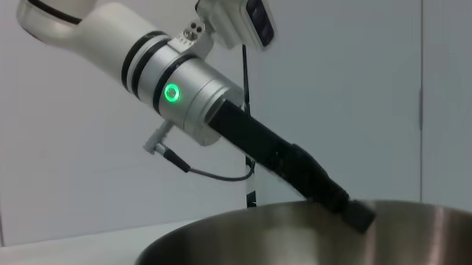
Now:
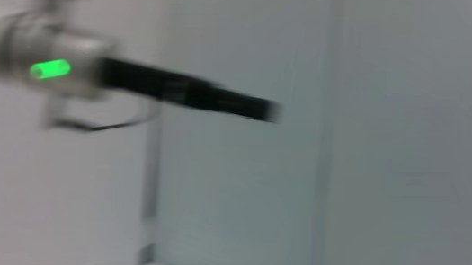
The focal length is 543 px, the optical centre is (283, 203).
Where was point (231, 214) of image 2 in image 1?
[344, 150]
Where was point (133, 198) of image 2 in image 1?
hidden
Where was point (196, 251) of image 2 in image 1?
hidden
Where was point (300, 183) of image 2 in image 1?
[417, 112]
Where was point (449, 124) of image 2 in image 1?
out of view
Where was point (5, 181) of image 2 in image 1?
[130, 132]
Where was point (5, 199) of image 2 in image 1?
[132, 150]
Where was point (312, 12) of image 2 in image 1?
out of view
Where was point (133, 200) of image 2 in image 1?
hidden
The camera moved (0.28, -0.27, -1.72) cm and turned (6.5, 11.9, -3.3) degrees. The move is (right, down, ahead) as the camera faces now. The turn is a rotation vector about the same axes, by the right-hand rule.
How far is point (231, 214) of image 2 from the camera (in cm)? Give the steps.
In image 1: (344, 150)
Lens distortion: small
With the camera's turn undone = (344, 150) rotated by (-6.5, -11.9, 3.3) degrees = (232, 212)
Parallax in y = 212 − 214 = -2 px, too small to triangulate
Depth ≈ 85.8 cm
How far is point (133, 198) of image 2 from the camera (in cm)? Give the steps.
In image 1: hidden, so can't triangulate
Depth ≈ 100.1 cm
